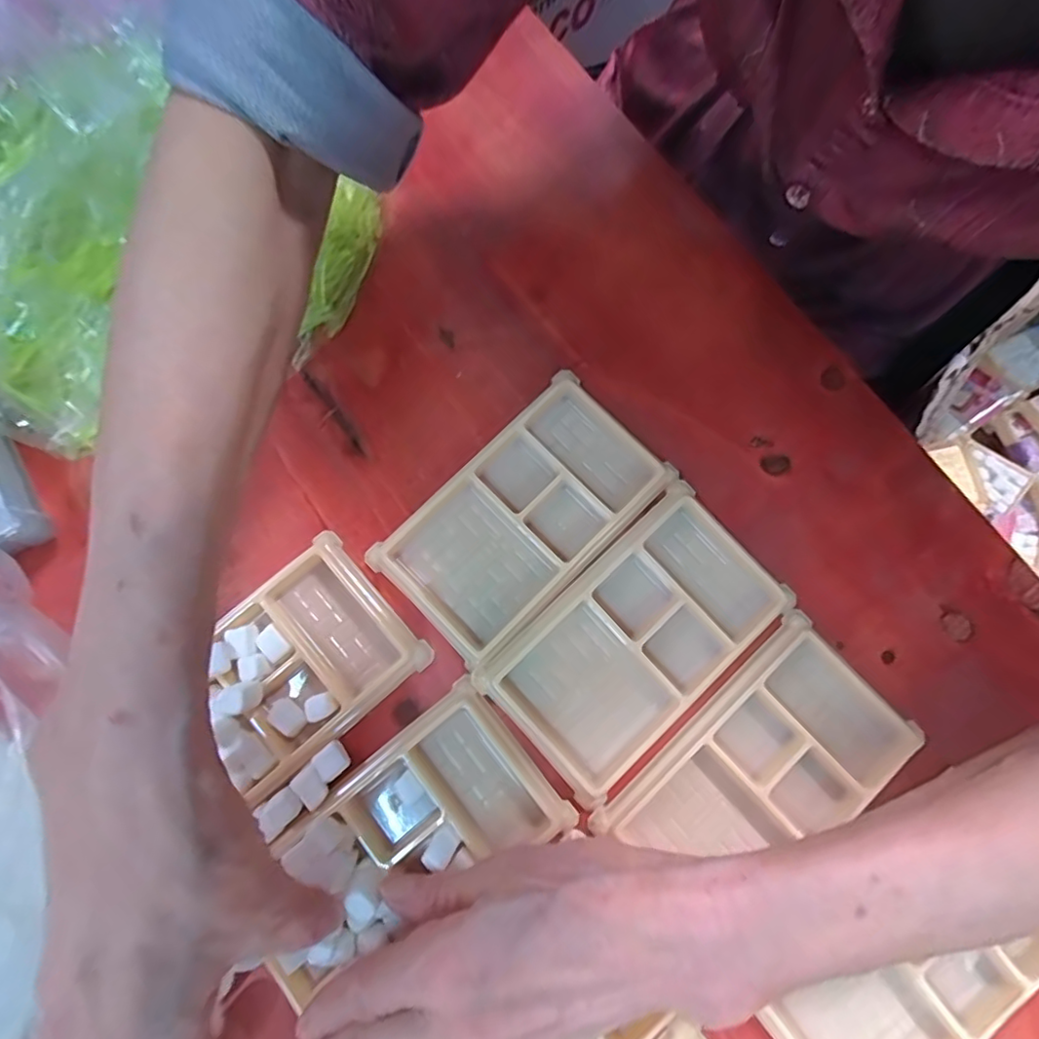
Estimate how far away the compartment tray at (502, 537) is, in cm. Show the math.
Endpoints: (420, 611), (618, 422)
Actual span ≈ 13.2 cm
Span in pixels = √((618 − 420)² + (611 − 422)²) = 274 px
Focal length ≈ 580 px
Distance = focal length × actual span / span in pixels = 580 × 13.2 / 274 = 27.9 cm
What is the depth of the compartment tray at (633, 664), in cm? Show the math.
Endpoints: (532, 742), (739, 544)
Actual span ≈ 13.2 cm
Span in pixels = √((739 − 532)² + (742 − 544)²) = 286 px
Distance = focal length × actual span / span in pixels = 580 × 13.2 / 286 = 26.8 cm
